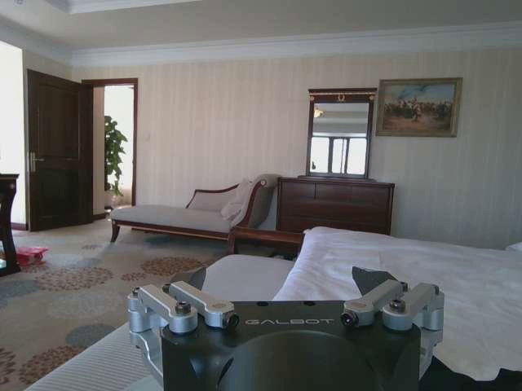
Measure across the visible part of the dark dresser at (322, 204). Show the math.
Actual span ≈ 111.9 cm
Edge pixels: (278, 203), (391, 206)
Apparent span = √((391 − 278)² + (206 − 203)²) = 113 px
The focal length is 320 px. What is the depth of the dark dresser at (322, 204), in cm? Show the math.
Distance from the camera = focal length × actual span / apparent span = 320 × 111.9 / 113 = 316.9 cm
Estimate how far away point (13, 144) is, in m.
3.884
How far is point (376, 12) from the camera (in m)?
2.990
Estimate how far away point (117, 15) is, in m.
3.285
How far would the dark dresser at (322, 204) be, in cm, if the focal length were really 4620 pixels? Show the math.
Distance from the camera = focal length × actual span / apparent span = 4620 × 111.9 / 113 = 4575.0 cm
